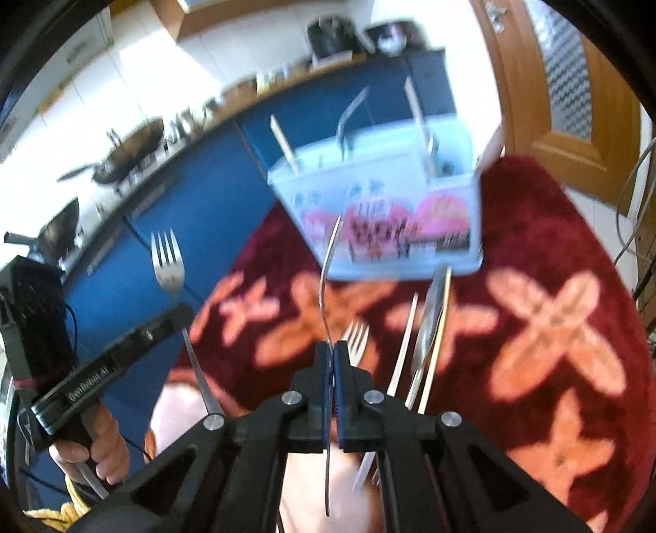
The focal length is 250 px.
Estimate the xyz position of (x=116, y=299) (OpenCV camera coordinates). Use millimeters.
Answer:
(-588, 41, 511)

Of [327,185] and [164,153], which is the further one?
[164,153]

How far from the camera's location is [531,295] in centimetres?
18.1

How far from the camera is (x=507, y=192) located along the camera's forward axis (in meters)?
0.279

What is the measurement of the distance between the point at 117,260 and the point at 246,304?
47.7cm

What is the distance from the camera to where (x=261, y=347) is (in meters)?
0.266

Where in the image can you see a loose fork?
(356, 340)

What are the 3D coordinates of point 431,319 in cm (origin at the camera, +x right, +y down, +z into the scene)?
(9.0, 3.0, 20.6)

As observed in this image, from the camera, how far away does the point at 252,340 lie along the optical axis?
0.277m

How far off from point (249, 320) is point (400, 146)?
0.834 ft

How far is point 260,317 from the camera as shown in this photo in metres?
0.300

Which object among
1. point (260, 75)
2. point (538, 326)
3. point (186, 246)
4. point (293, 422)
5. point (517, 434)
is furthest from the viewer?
point (260, 75)

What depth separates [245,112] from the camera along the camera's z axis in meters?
0.542

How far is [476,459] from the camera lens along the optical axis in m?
0.051

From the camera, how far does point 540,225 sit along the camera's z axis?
0.724 ft

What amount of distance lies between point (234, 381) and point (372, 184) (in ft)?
0.781

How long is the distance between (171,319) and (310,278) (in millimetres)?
189

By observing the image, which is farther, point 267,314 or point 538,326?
point 267,314
